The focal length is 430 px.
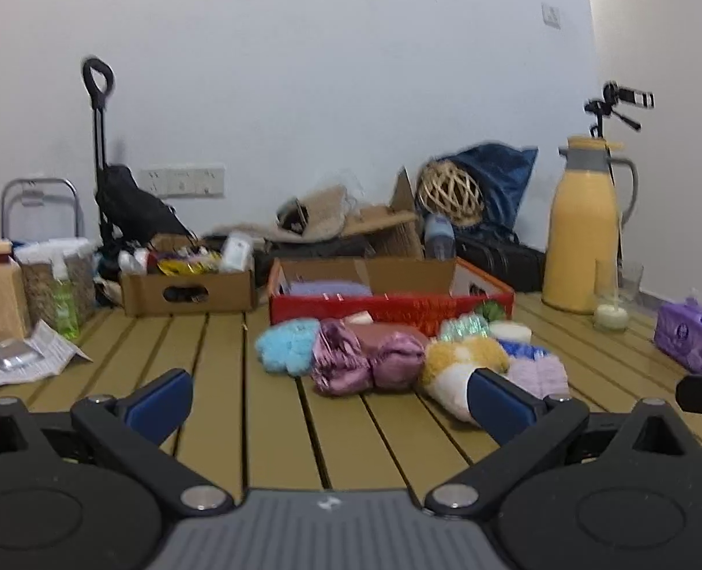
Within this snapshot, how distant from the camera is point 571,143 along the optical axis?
67.7 cm

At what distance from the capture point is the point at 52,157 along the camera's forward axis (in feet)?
3.389

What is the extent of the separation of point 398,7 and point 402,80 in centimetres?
25.5

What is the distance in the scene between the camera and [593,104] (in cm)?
108.4

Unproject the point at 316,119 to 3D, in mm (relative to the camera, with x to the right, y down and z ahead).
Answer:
(-99, -484, 1195)

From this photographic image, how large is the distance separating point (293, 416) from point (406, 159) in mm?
1052

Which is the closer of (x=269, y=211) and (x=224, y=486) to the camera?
(x=224, y=486)

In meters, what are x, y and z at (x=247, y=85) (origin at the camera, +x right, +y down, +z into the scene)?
(-0.295, -0.576, 1.128)

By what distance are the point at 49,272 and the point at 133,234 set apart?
456mm

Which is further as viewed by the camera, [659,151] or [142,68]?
[659,151]

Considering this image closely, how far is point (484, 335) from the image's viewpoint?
1.548 ft

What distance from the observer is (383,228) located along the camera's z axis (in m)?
0.853

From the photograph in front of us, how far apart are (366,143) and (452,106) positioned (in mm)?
318

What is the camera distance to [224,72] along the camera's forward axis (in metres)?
1.102

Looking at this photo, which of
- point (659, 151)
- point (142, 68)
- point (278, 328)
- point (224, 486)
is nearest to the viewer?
point (224, 486)

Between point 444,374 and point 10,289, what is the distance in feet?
1.862

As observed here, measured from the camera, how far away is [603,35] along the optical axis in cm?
216.4

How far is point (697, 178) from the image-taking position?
66.18 inches

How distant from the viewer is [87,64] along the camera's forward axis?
745mm

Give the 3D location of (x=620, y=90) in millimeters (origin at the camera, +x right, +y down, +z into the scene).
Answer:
(853, -593, 1050)

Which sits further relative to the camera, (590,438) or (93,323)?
(93,323)

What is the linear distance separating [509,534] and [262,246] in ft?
2.820

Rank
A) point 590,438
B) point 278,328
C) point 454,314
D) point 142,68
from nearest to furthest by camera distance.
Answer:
point 590,438 < point 278,328 < point 454,314 < point 142,68
